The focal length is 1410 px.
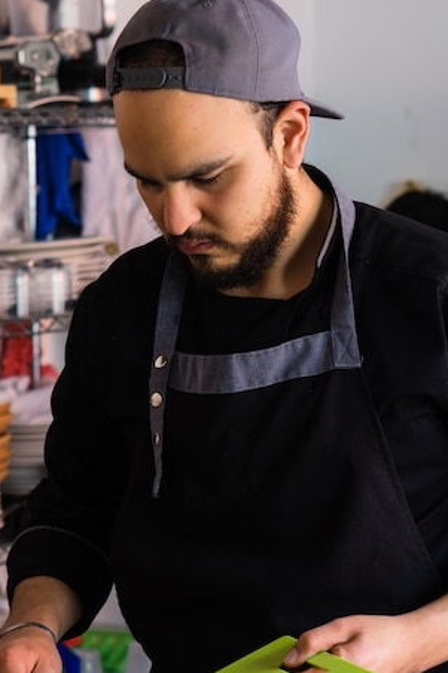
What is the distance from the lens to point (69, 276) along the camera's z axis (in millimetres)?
3302

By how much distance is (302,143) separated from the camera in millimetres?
1483

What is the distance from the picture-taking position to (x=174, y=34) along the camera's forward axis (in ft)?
4.56

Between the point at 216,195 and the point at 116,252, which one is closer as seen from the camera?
the point at 216,195

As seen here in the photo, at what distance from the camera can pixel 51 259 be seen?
3.29m

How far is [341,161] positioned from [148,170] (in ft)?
10.1

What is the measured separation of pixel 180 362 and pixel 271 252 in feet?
0.54

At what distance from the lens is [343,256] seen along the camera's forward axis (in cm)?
149

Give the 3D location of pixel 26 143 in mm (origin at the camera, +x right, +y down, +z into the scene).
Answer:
(-500, -487, 3557)

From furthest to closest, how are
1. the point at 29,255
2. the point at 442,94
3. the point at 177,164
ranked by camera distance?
the point at 442,94, the point at 29,255, the point at 177,164

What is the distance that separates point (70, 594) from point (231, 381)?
1.03ft

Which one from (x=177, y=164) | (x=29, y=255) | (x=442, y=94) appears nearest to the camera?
(x=177, y=164)

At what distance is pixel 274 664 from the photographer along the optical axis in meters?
1.34

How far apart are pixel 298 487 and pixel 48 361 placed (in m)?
2.34

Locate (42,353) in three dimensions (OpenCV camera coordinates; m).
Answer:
(-0.47, 0.04, 3.69)

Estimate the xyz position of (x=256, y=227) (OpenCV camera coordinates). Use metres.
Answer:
(0.03, -0.11, 1.45)

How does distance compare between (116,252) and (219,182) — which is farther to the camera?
(116,252)

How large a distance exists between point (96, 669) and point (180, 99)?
2351 mm

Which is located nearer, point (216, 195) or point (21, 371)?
point (216, 195)

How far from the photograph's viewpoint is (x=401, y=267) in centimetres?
148

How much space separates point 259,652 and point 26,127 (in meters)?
2.39

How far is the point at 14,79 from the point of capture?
3268 mm

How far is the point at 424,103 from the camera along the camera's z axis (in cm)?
418
